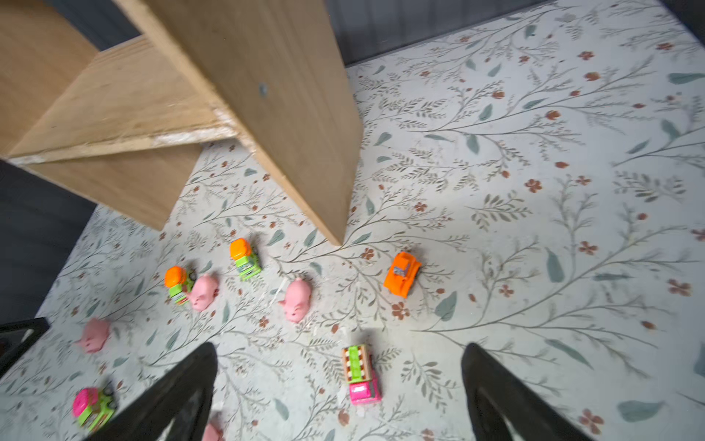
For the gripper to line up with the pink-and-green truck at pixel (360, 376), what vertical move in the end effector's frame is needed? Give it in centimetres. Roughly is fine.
down by 15 centimetres
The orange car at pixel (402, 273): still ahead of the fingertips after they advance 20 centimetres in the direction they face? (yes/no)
no
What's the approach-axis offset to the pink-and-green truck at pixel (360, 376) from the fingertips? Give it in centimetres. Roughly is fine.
8 centimetres
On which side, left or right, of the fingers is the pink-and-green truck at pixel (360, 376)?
right
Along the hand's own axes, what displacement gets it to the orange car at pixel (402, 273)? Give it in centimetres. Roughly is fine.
right by 7 centimetres / down by 9 centimetres / forward by 15 centimetres
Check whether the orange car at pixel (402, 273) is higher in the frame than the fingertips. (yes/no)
yes
